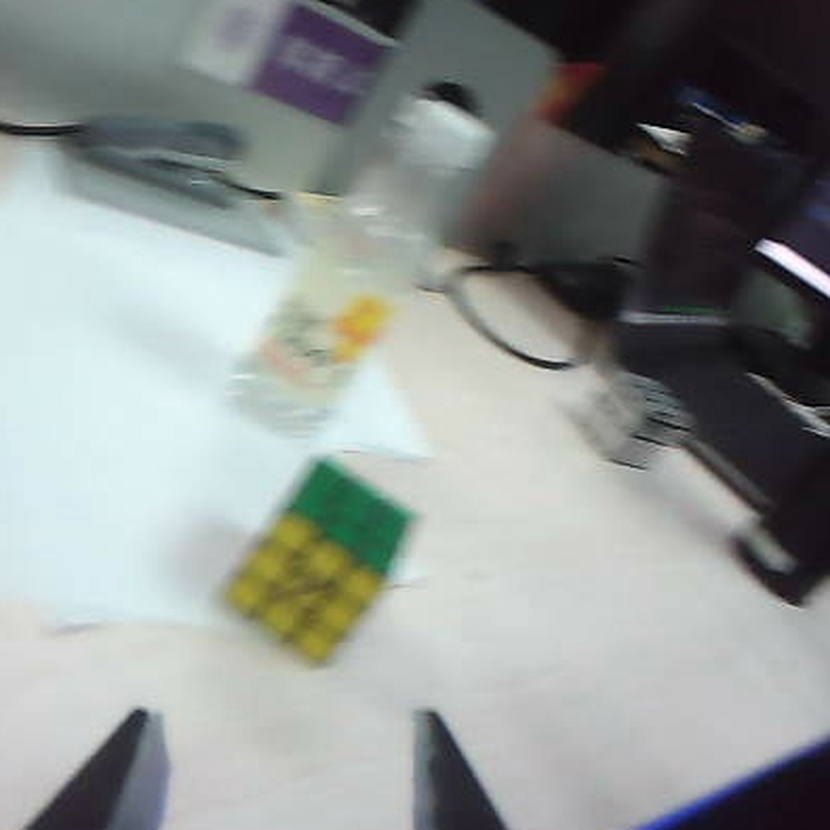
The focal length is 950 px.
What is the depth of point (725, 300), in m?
1.094
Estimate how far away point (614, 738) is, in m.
0.499
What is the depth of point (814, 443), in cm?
113.1
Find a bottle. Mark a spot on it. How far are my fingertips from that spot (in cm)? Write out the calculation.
Where the fingertips would meet: at (284, 725), depth ≈ 9.5 cm
Bottle: at (367, 255), depth ≈ 51.2 cm
Ahead = object depth − fingertip depth = 51.2 − 9.5 = 41.7 cm
Right of the fingertips ≈ 0.4 cm
Down from the fingertips ≈ -8.4 cm
Total distance = √(ahead² + right² + down²) = √(41.7² + 0.4² + (-8.4)²) = 42.5 cm
